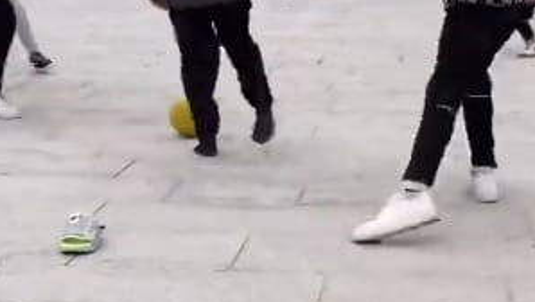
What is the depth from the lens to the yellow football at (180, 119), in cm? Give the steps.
Edges: (177, 99), (187, 139)
Real size across the line of sight ≈ 19.8 cm
Size in pixels = √((187 − 177)² + (139 − 99)²) = 41 px
Focal length ≈ 1110 px
Depth = focal length × real size ÷ size in pixels = 1110 × 19.8 ÷ 41 = 536.0 cm
